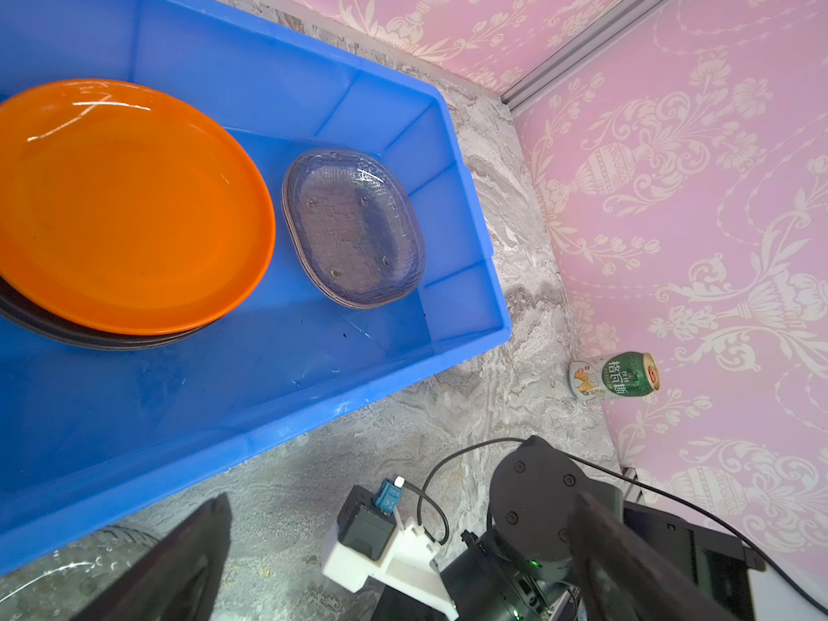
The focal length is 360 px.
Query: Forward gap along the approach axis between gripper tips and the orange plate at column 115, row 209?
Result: Approx. 6.2in
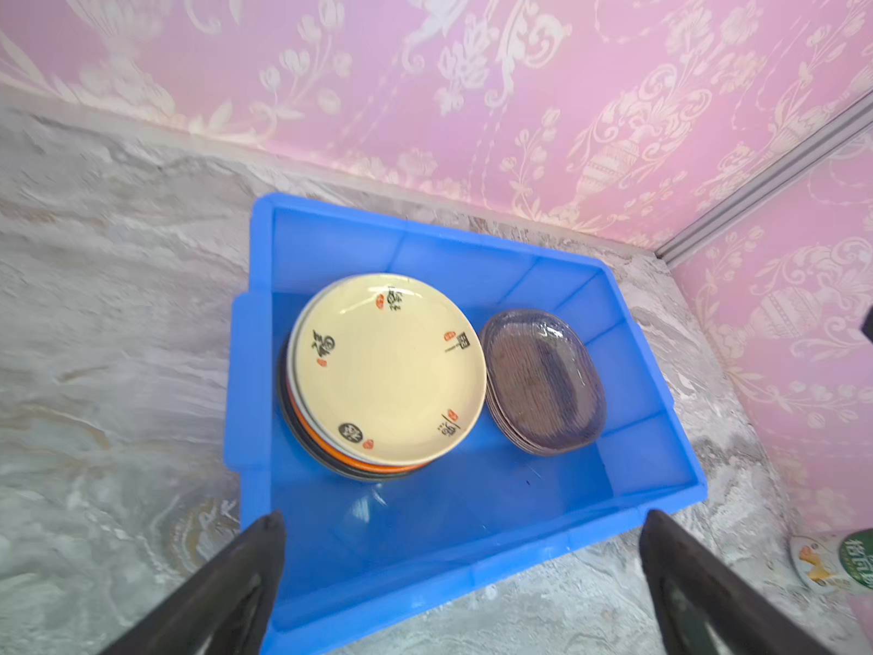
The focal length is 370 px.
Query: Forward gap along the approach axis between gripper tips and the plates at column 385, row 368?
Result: Approx. 7.7in
